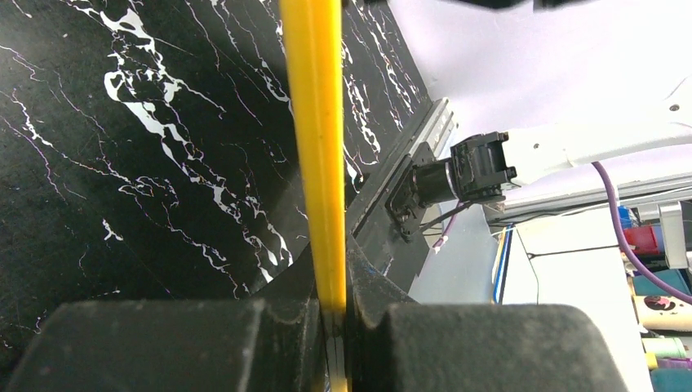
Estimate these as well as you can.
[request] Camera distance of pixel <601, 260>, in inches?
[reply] 115.4
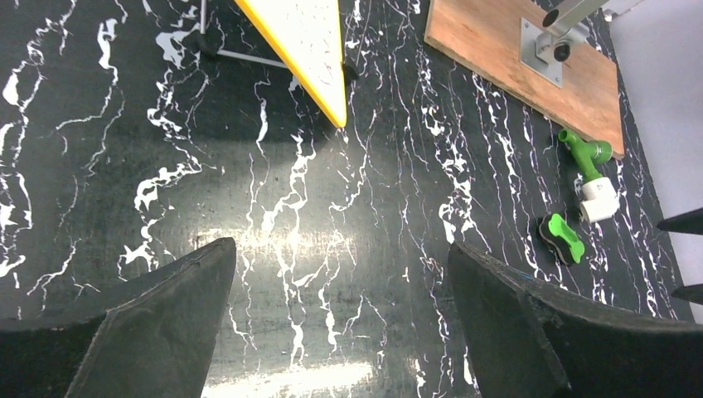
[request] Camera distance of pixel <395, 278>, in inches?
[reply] 15.1
